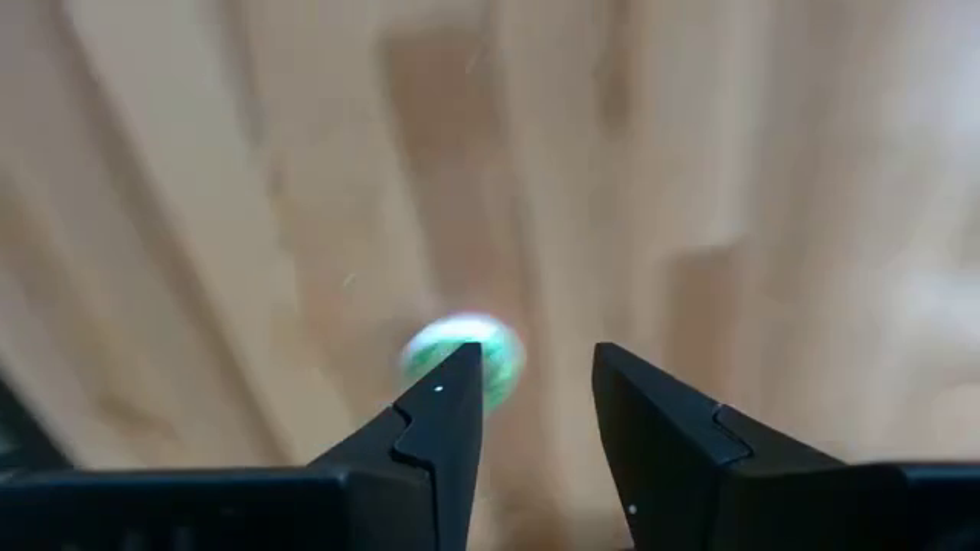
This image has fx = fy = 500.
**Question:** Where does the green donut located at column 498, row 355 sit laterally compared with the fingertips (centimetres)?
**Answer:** Left by 1.0 centimeters

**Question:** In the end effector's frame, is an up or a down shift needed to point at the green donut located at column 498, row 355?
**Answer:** Down

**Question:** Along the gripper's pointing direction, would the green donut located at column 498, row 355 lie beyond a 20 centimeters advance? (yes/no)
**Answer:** No

